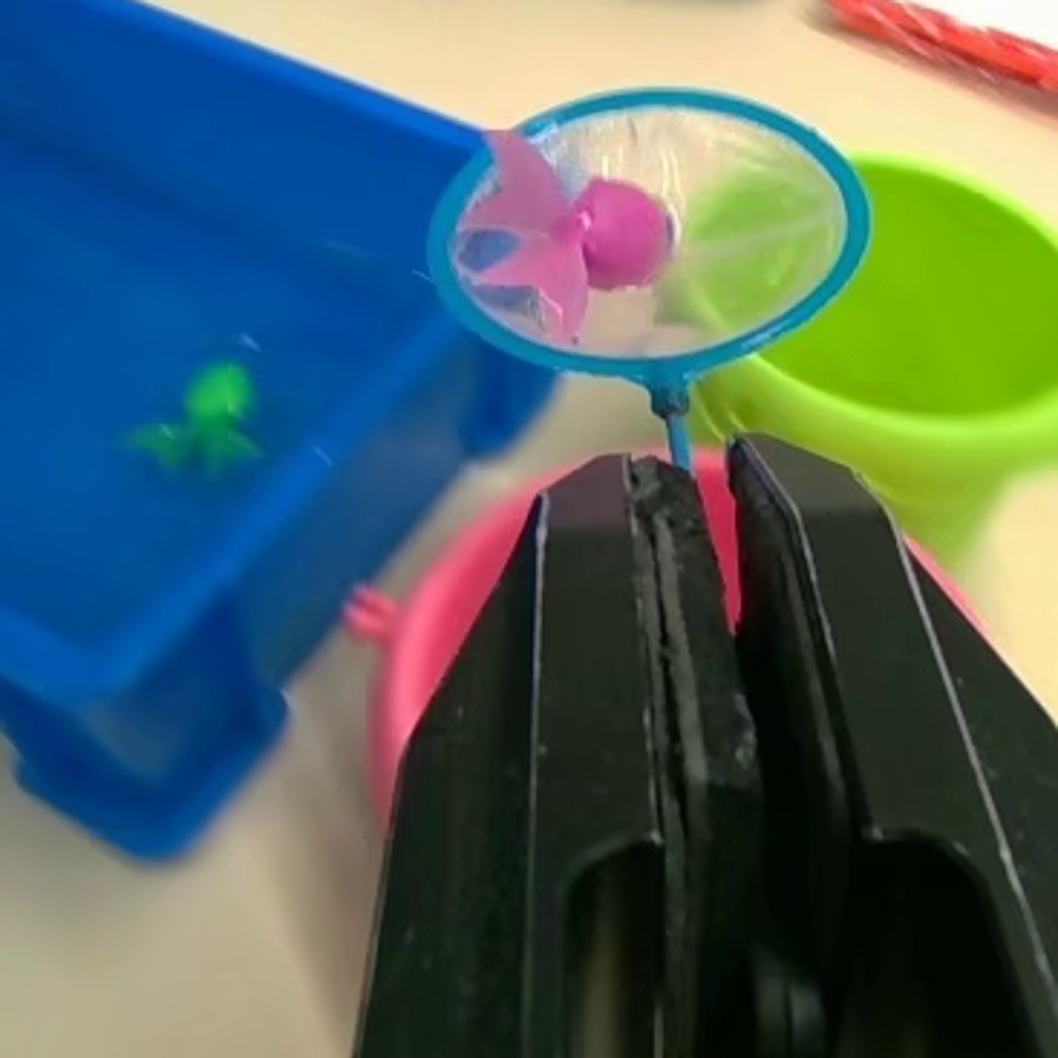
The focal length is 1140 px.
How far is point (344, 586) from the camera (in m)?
0.273
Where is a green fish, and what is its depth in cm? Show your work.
Location: (223, 396)
Edge pixels: (173, 469), (255, 391)
Size in the image = √((255 - 173)² + (469 - 391)²) = 113 px
Physical size ≈ 3.2 cm
Distance = focal length · physical size / size in the image = 1140 · 3.2 / 113 = 32.3 cm
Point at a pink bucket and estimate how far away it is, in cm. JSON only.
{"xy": [422, 632], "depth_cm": 24.0}
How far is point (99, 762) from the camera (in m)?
0.231
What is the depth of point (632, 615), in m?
0.066
